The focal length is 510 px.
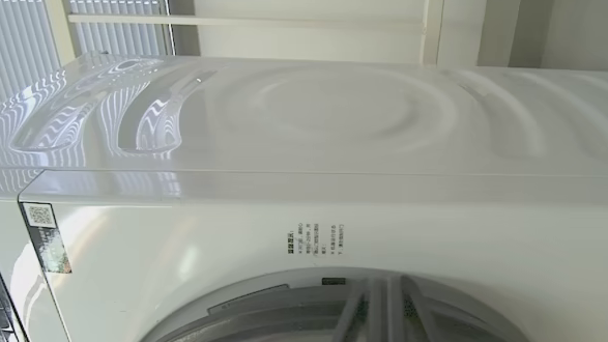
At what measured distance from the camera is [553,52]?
978 millimetres

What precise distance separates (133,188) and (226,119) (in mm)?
147

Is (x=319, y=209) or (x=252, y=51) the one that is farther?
(x=252, y=51)

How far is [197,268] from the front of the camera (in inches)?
16.88

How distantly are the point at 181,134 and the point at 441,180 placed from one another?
0.259 metres

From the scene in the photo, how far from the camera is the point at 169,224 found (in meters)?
0.410

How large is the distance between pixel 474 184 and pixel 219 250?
0.218 m

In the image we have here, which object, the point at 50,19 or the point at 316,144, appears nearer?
the point at 316,144

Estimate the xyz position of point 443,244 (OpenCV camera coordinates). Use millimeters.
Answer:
(115, 60, 400)

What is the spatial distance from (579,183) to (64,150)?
452mm

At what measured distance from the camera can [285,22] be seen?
1.163 metres

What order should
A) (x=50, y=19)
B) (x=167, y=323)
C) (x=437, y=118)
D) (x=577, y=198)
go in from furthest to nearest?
(x=50, y=19) → (x=437, y=118) → (x=167, y=323) → (x=577, y=198)

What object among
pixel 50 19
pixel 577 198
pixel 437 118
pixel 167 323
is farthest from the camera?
pixel 50 19

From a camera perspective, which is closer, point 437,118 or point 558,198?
point 558,198

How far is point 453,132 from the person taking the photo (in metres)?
0.502

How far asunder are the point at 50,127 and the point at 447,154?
1.266 ft

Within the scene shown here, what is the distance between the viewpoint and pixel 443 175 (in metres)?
0.424

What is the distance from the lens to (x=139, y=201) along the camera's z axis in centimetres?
40.7

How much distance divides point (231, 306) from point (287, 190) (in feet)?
0.341

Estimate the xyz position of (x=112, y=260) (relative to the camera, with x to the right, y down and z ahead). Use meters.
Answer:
(-0.152, 0.073, 0.423)

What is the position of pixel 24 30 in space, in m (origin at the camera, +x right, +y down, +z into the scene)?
(-0.618, -0.311, 1.230)

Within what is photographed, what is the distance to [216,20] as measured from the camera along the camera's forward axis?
117.2cm

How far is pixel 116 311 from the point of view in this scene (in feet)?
1.473
